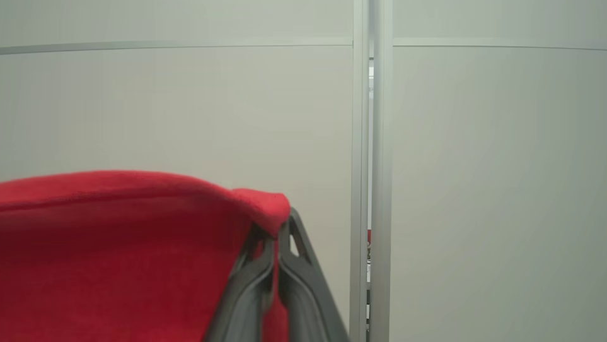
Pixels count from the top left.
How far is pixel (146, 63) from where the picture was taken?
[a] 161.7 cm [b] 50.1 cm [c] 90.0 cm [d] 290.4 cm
[b] 50.1 cm

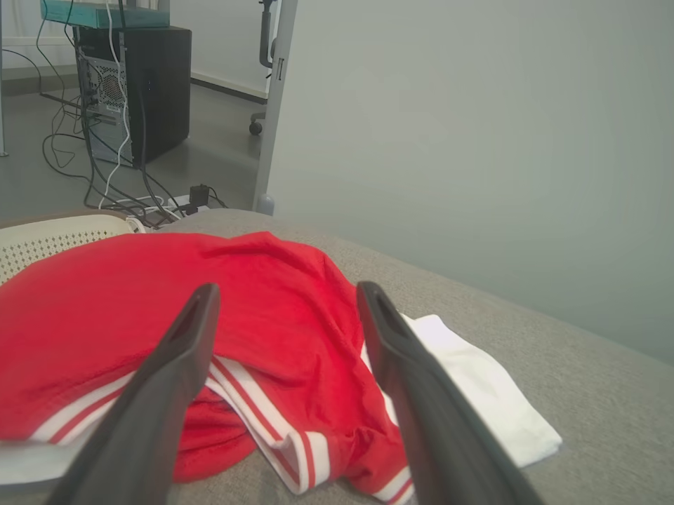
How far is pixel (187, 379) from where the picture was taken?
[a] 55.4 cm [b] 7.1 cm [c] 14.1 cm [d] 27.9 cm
[b] 7.1 cm

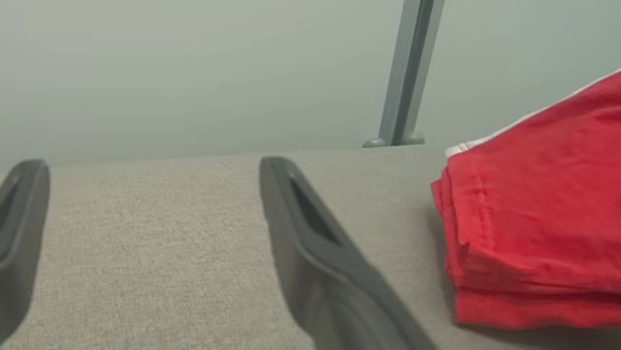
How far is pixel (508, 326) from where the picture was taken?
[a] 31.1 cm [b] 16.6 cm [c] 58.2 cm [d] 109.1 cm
[a] 31.1 cm

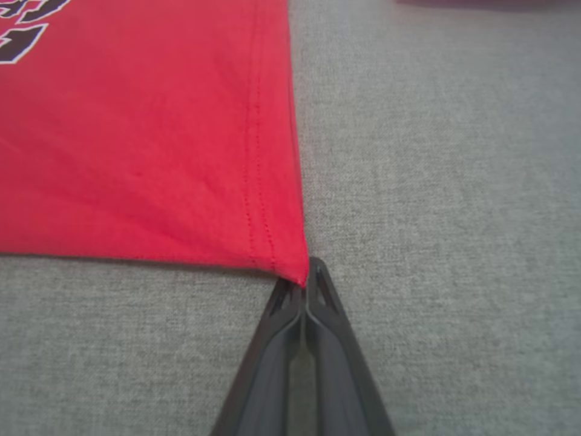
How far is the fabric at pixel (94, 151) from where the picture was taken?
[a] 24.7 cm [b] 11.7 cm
[b] 11.7 cm

